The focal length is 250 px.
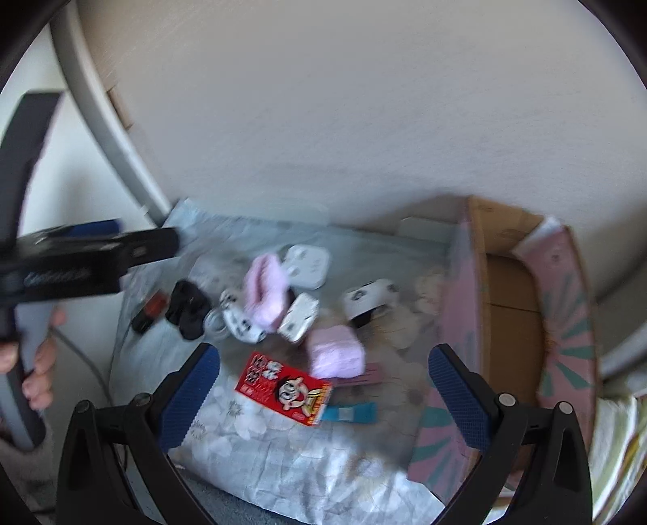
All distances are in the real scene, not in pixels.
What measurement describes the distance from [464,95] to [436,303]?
0.828ft

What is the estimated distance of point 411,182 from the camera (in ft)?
0.882

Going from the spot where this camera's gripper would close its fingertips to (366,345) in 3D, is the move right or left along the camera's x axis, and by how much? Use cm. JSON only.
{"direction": "right", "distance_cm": 4.8}

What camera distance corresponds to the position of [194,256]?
1.033 ft

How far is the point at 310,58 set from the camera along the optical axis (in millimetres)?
180

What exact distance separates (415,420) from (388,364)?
0.076 meters

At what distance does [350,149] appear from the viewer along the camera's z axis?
262 mm

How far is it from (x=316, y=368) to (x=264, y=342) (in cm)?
7.6

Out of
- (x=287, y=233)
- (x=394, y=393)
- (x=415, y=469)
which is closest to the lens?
(x=415, y=469)

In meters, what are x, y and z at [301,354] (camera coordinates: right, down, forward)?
(-0.025, 0.092, 0.262)

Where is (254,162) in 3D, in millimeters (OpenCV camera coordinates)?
(-95, -146, 305)

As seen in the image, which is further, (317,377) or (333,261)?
(333,261)

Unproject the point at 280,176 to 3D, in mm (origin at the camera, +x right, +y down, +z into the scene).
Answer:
(-60, -127, 317)

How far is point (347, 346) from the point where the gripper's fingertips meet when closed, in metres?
0.108

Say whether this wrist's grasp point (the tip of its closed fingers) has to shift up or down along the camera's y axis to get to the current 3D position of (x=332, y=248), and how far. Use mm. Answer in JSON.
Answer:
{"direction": "up", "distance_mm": 66}

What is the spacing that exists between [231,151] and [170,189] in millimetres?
149

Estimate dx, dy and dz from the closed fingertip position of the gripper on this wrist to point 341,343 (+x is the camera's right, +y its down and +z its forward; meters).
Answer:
(0.016, 0.034, 0.104)

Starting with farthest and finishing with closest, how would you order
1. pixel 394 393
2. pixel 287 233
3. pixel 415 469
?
pixel 287 233 → pixel 394 393 → pixel 415 469

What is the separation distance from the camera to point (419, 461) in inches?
7.03

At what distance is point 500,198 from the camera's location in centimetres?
24.4

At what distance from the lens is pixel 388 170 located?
0.875 feet

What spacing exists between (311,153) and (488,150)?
20.9cm

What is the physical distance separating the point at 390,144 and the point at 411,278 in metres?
0.174

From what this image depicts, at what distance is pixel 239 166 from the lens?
313mm

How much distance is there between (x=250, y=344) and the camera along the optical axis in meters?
0.263

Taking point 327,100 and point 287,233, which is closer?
point 327,100
